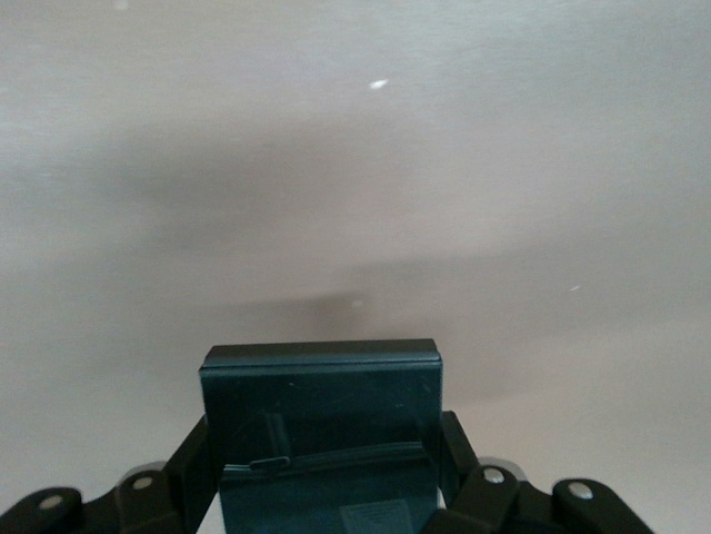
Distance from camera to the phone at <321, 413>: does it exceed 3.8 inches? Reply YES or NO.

YES

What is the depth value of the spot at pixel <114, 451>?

8.8 inches

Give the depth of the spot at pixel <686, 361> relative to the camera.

9.3 inches

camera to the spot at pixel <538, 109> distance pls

7.1 inches

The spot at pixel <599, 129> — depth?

7.3 inches

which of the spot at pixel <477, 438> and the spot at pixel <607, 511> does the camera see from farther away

the spot at pixel <477, 438>

